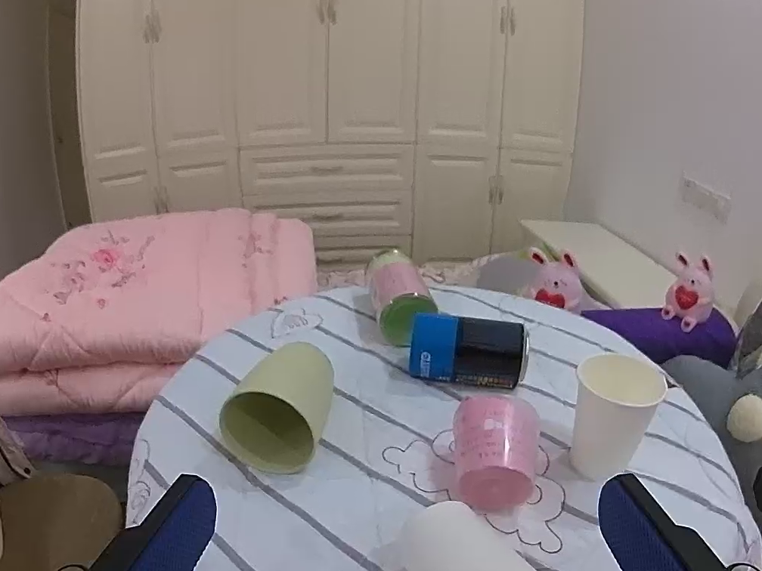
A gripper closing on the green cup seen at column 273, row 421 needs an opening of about 6.9 centimeters.
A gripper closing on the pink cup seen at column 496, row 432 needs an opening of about 5.8 centimeters.
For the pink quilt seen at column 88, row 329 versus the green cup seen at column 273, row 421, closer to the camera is the green cup.
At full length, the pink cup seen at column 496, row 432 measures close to 8.3 centimeters.
